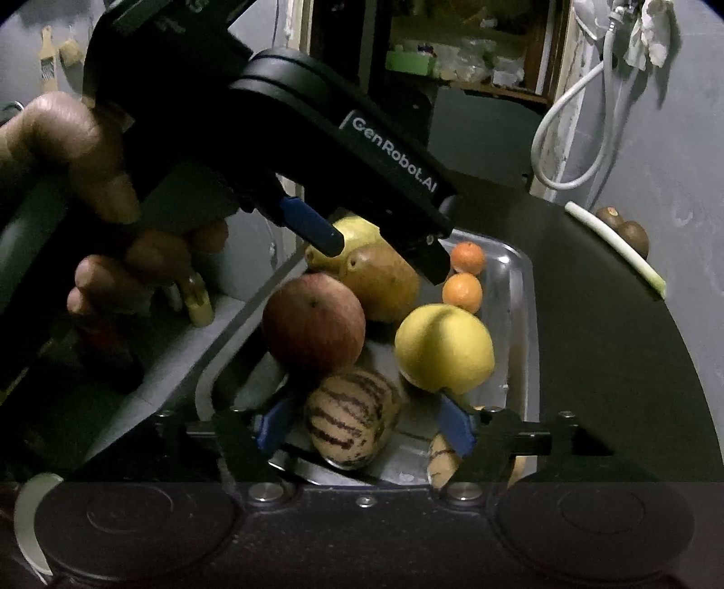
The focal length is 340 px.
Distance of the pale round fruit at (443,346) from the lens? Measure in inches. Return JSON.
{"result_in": 7.4}
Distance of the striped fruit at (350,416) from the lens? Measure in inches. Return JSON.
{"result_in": 5.9}
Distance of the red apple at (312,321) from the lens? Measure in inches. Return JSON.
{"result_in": 7.3}
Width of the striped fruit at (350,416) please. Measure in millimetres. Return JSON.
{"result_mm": 43}
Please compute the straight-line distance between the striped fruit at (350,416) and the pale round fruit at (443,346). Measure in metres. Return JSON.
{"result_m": 0.070}
